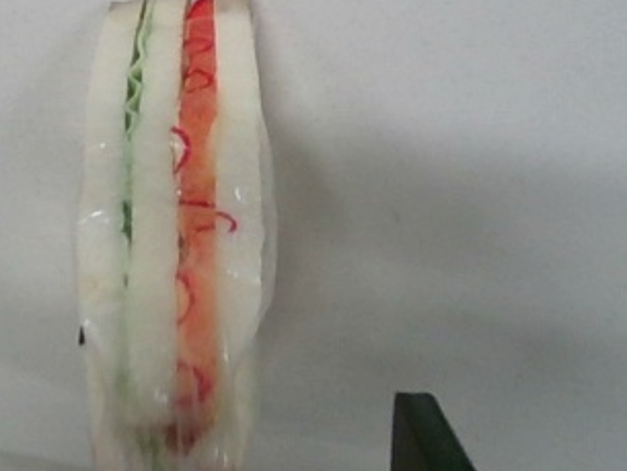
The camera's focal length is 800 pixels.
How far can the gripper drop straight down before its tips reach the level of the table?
0.116 metres
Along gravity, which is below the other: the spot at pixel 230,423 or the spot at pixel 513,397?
The spot at pixel 513,397
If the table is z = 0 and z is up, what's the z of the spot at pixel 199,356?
0.089 metres
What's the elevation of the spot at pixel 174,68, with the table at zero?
0.031 metres
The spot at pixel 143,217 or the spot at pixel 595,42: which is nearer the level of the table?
The spot at pixel 595,42
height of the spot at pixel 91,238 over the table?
0.071 metres
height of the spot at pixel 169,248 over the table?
0.073 metres
